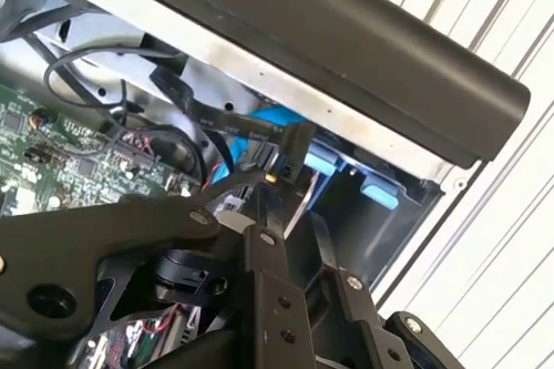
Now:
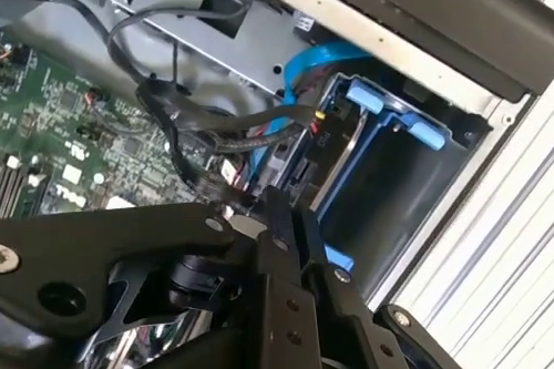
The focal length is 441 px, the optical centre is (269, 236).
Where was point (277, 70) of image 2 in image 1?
[229, 107]
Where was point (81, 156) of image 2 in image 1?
[33, 179]
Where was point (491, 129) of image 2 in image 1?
[443, 193]
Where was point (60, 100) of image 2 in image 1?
[3, 121]
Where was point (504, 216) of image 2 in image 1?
[467, 218]
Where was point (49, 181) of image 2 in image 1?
[2, 205]
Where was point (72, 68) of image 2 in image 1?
[12, 86]
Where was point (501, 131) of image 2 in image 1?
[453, 195]
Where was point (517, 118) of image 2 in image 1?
[469, 182]
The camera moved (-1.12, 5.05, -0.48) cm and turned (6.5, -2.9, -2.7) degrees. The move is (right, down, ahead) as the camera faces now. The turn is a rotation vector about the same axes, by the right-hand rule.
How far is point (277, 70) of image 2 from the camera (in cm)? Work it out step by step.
In image 1: (229, 107)
Lens distortion: small
With the camera's turn undone = (229, 107) rotated by (-6.5, 2.9, 2.7) degrees = (257, 159)
Parallax in y = 159 − 70 = 89 px
Pixels from centre = 159 − 236 = -77 px
Depth = (focal length × move down − pixels from centre × move ahead) ÷ parallax = (441 × 5.05 − (-77) × (-0.48)) ÷ 89 = (2227.05 − 36.96) ÷ 89 = 2190.09 ÷ 89 = 24.6 cm
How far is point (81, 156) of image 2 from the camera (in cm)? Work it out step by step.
In image 1: (33, 179)
Lens distortion: small
With the camera's turn undone = (33, 179) rotated by (-6.5, 2.9, 2.7) degrees = (65, 220)
Parallax in y = 220 − 156 = 64 px
Pixels from centre = 220 − 236 = -16 px
Depth = (focal length × move down − pixels from centre × move ahead) ÷ parallax = (441 × 5.05 − (-16) × (-0.48)) ÷ 64 = (2227.05 − 7.68) ÷ 64 = 2219.37 ÷ 64 = 34.7 cm
